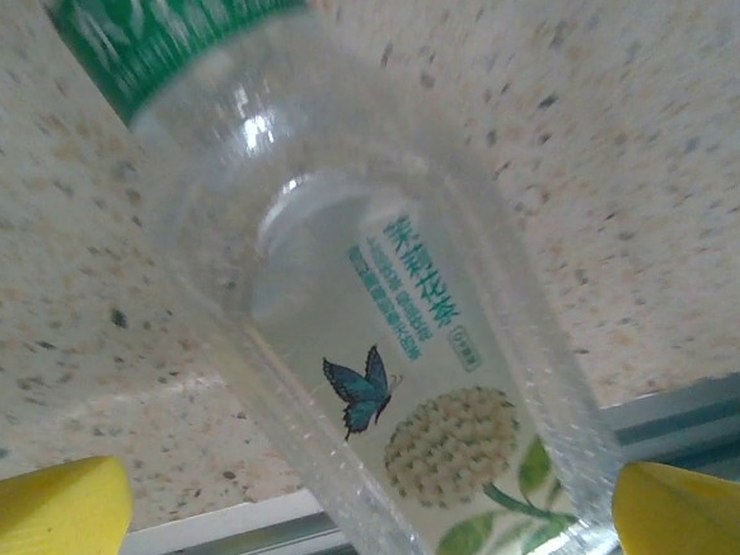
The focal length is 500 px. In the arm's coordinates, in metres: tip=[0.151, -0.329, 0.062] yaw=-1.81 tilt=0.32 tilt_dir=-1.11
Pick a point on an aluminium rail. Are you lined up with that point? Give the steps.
Aluminium rail: pixel (197, 547)
Going straight down, the gripper lands at: (369, 486)
Gap right in the image ~ -0.040 m
Gap up in the image ~ -0.054 m
Image right, in the arm's axes = (cos(yaw), sin(yaw)) = (cos(-1.81), sin(-1.81)) = (-0.237, -0.972)
Image up, in the arm's axes = (-sin(yaw), cos(yaw)) = (0.972, -0.237)
Move = gap right * image right + gap up * image up = -0.040 * (-0.237, -0.972) + (-0.054) * (0.972, -0.237) = (-0.043, 0.052) m
Target = tip + move = (0.151, -0.329) + (-0.043, 0.052) = (0.108, -0.277) m
Length of the move = sqrt((-0.043)**2 + 0.052**2) = 0.067 m
Lined up (within 0.02 m)? 0.067 >= 0.02, so no
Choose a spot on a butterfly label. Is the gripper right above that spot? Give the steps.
Butterfly label: pixel (365, 392)
Going straight down, the gripper lands at: (369, 486)
Gap right in the image ~ -0.003 m
Gap up in the image ~ 0.024 m
Image right, in the arm's axes = (cos(yaw), sin(yaw)) = (cos(-1.81), sin(-1.81)) = (-0.237, -0.972)
Image up, in the arm's axes = (-sin(yaw), cos(yaw)) = (0.972, -0.237)
Move = gap right * image right + gap up * image up = -0.003 * (-0.237, -0.972) + 0.024 * (0.972, -0.237) = (0.024, -0.003) m
Target = tip + move = (0.151, -0.329) + (0.024, -0.003) = (0.175, -0.332) m
Length of the move = sqrt(0.024**2 + (-0.003)**2) = 0.024 m
Lined up (within 0.02 m)? 0.024 >= 0.02, so no
